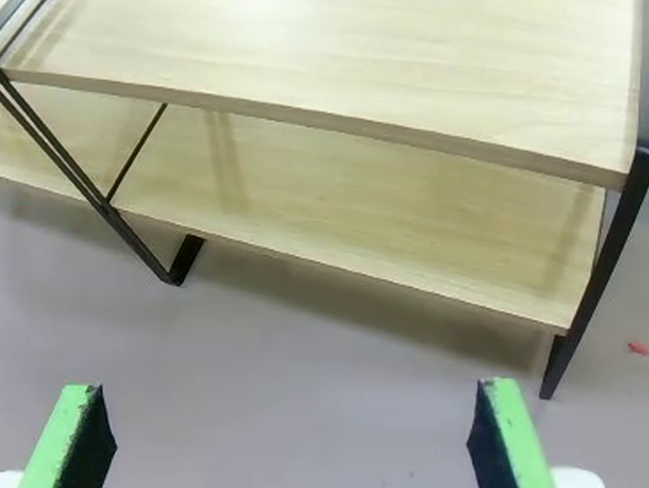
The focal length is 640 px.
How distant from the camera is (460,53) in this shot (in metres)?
0.308

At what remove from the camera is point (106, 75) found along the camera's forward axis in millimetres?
363

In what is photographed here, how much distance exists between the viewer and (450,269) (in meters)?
0.448

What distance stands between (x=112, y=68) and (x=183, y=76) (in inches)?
2.01

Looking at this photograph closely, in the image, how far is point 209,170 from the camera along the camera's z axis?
57.2cm

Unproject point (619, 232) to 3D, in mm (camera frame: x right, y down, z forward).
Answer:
(146, -5, 296)

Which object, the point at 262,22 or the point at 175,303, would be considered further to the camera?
the point at 175,303

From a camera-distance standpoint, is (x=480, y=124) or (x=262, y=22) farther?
(x=262, y=22)

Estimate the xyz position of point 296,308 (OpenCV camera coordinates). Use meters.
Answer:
(-0.028, 0.067, 0.664)

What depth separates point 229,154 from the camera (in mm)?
574

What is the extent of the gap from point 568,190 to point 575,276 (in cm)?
7.2

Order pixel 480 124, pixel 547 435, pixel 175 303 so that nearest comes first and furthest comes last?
1. pixel 480 124
2. pixel 547 435
3. pixel 175 303

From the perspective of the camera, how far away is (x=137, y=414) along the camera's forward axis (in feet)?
2.137

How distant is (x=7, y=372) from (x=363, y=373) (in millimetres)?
456

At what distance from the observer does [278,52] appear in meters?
0.339

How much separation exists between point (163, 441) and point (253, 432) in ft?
0.329

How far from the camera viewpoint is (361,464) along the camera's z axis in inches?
21.86

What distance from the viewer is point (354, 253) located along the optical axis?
47.8 centimetres

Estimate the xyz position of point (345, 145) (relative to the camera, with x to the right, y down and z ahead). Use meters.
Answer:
(0.019, -0.082, 0.534)

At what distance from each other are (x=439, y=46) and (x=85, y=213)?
662 millimetres

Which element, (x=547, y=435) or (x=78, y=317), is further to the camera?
(x=78, y=317)

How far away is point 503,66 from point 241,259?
47.0 cm

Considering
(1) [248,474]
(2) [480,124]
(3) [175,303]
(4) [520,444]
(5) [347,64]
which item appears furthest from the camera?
(3) [175,303]
